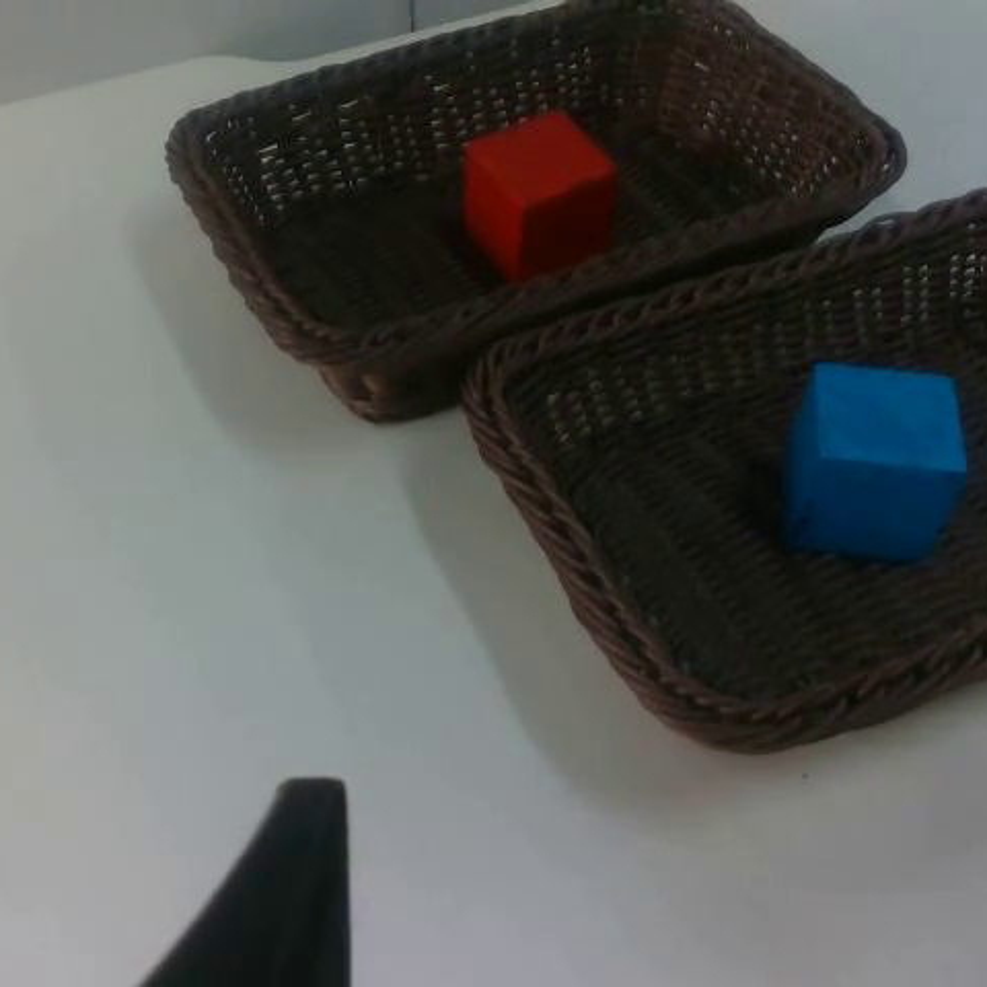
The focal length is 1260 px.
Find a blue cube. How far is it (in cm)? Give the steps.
Position in the image: (879, 463)
Opposite edges: (867, 556), (886, 370)
Apparent span = sqrt((886 - 867)**2 + (556 - 370)**2) = 187 px
True span ~ 6.8 cm
Depth = focal length * true span / apparent span = 1260 * 6.8 / 187 = 45.8 cm
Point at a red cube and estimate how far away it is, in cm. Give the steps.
Position in the image: (541, 184)
Opposite edges: (467, 223), (615, 168)
Apparent span = sqrt((615 - 467)**2 + (223 - 168)**2) = 158 px
True span ~ 7.2 cm
Depth = focal length * true span / apparent span = 1260 * 7.2 / 158 = 57.4 cm
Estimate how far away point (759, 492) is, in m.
0.497
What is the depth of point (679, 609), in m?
0.463
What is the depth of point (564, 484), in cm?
50.1
